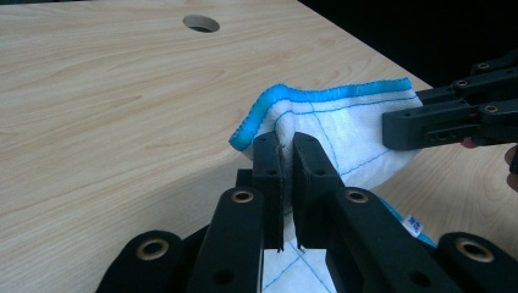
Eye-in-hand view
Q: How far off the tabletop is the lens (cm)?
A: The camera is at 17.2 cm.
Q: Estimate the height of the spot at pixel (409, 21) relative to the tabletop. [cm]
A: Its height is 4.3 cm.
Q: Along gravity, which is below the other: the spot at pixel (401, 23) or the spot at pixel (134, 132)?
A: The spot at pixel (134, 132) is lower.
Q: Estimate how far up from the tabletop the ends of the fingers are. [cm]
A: I'd estimate 9.2 cm.
